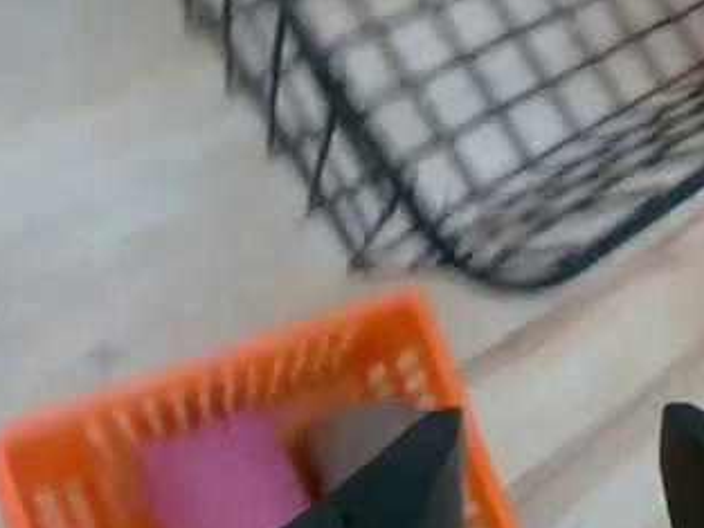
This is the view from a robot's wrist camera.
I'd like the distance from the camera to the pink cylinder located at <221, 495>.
Around 0.211 meters.
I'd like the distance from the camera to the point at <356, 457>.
Around 0.218 meters.
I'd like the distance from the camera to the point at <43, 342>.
Around 0.246 meters.
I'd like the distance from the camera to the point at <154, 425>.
Around 0.213 meters.
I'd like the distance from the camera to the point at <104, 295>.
Around 0.253 meters.
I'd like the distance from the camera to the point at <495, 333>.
Around 0.279 meters.
